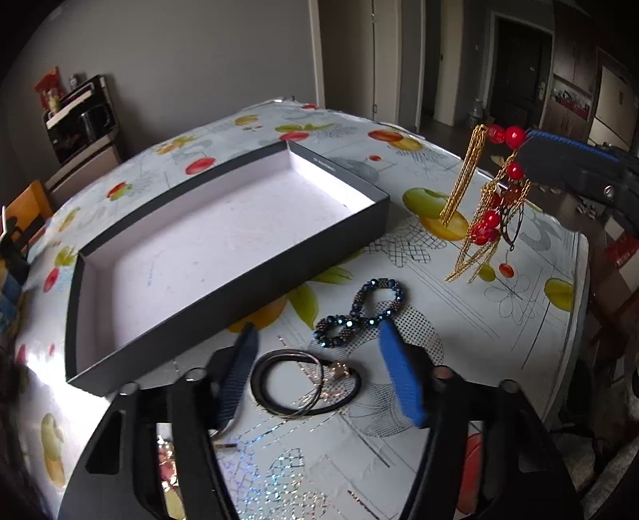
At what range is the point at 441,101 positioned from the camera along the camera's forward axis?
7.808 feet

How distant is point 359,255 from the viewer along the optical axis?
0.199 m

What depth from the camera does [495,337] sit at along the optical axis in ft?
0.458

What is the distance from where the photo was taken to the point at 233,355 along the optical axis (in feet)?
0.273

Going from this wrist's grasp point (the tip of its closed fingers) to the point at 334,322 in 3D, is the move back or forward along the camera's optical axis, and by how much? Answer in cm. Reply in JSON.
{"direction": "forward", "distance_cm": 2.6}

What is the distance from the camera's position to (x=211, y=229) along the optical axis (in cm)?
22.9

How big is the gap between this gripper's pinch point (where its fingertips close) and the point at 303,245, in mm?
54

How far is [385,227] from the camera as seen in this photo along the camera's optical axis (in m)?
0.204

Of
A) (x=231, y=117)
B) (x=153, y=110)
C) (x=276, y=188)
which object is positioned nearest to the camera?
(x=276, y=188)

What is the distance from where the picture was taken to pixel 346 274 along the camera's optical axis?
0.615 ft

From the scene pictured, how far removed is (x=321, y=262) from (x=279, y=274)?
0.036 metres

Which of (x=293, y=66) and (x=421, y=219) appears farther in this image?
(x=293, y=66)

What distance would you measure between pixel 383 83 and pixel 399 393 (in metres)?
2.508

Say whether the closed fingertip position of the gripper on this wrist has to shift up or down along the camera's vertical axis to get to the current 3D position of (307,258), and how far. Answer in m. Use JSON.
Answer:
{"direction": "up", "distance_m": 0.039}

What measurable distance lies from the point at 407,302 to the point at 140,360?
0.636 feet

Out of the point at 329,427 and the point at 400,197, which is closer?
the point at 329,427

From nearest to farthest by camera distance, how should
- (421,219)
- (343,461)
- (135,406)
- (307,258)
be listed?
1. (135,406)
2. (343,461)
3. (307,258)
4. (421,219)

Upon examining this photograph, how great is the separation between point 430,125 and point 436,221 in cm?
302.4

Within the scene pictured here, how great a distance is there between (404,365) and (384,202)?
0.131m

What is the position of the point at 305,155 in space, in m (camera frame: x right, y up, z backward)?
(-0.016, 0.121, -0.253)

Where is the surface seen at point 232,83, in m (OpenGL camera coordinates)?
(-0.503, 1.040, -1.071)

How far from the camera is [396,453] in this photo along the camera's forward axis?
0.103m

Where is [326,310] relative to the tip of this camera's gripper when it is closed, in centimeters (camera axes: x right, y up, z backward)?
(0.5, 0.3, -3.8)

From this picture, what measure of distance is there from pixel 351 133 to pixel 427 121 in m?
2.991

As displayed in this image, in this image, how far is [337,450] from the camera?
0.355 feet

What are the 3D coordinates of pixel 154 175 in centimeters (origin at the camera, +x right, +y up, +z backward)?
(-30.3, 16.4, -35.6)
